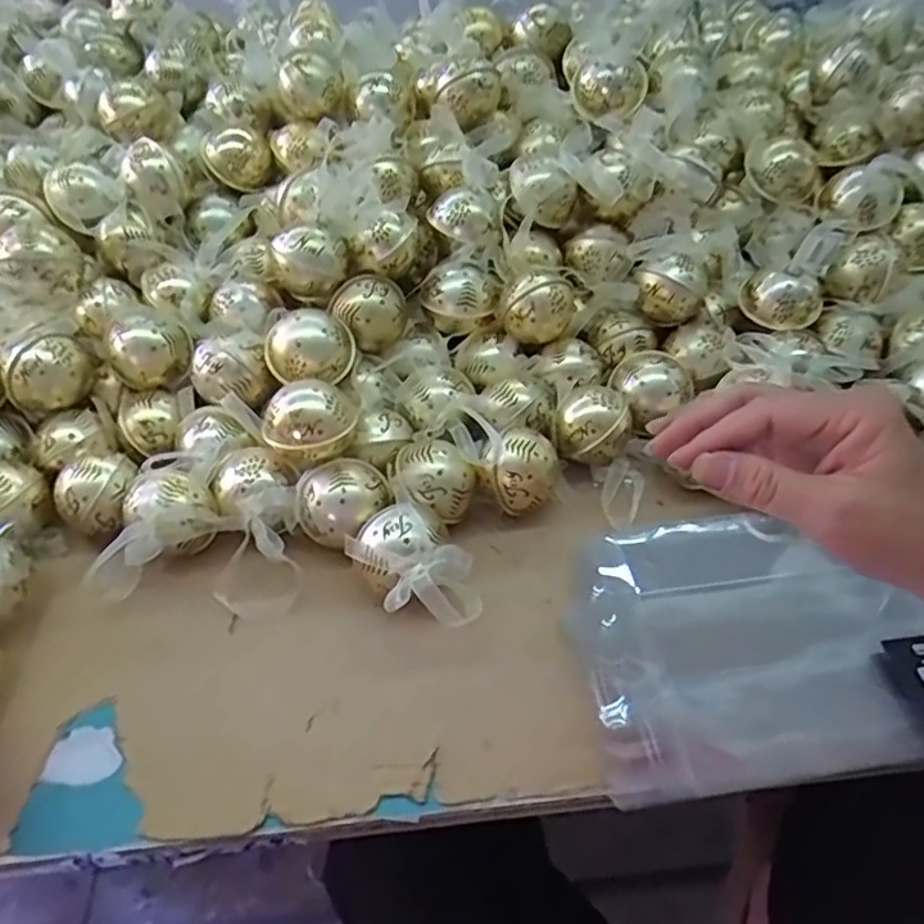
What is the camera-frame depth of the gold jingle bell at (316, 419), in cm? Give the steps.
Opposite edges: (261, 424), (357, 424)
Physical span across the view ≈ 6.2 cm
Span in pixels = 357 - 261 = 96 px
Focal length ≈ 720 px
Distance from the camera = focal length · physical span / span in pixels = 720 · 6.2 / 96 = 46.5 cm
